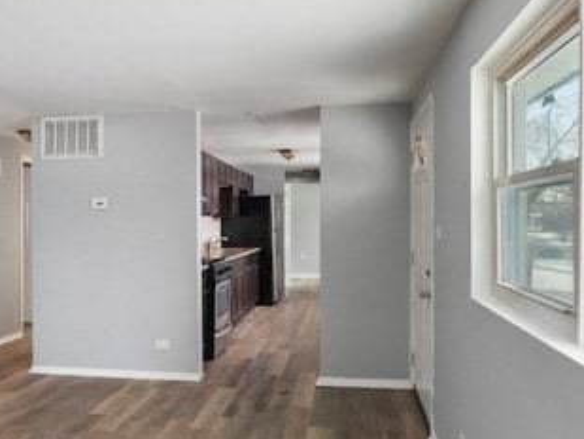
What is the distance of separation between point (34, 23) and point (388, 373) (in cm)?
353

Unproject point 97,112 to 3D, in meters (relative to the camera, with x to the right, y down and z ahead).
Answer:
(-1.71, -0.93, 4.40)

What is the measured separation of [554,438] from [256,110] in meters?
3.55

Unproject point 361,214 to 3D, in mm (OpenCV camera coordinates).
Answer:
(554, -37, 4262)

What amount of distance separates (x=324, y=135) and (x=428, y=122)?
1.04 m

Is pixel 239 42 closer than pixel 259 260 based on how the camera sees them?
Yes

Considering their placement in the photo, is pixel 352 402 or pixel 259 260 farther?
pixel 259 260

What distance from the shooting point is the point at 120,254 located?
176 inches

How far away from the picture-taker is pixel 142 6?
89.8 inches

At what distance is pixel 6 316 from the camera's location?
5.57 metres

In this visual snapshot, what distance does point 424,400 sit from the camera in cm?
366

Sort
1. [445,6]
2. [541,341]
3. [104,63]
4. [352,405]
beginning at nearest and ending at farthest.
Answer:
[541,341]
[445,6]
[104,63]
[352,405]

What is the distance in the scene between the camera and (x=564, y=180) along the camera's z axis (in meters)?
1.68

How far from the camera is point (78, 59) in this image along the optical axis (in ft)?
9.76

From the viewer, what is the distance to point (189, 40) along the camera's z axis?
8.96 ft

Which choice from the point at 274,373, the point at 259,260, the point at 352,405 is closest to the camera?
the point at 352,405

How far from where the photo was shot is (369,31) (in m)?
2.67

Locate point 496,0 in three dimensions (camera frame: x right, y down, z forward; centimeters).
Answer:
(75, -81, 199)

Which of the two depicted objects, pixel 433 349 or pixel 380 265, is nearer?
pixel 433 349

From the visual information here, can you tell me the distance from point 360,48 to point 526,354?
1883 millimetres

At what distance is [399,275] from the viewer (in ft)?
13.9

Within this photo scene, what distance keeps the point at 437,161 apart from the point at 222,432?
2.19m

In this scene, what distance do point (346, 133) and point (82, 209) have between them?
2.42m
